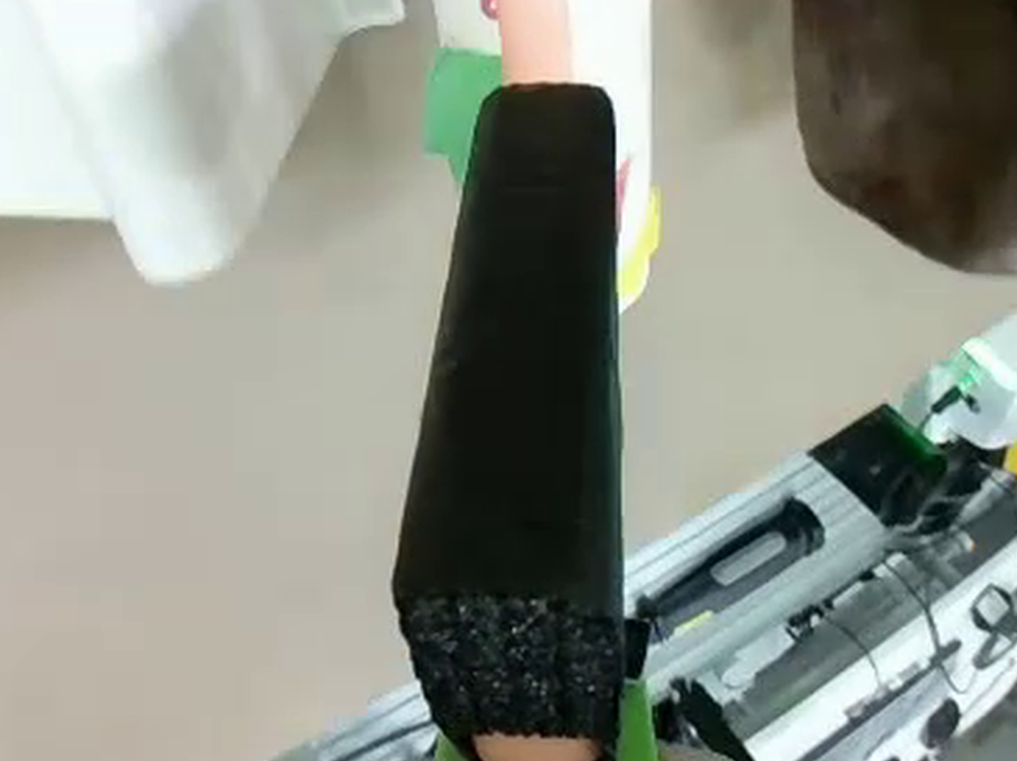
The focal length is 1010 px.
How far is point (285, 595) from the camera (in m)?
0.41
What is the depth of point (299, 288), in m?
0.33
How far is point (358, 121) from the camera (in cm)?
30.1
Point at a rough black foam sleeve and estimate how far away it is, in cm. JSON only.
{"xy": [508, 561], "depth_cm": 8.4}
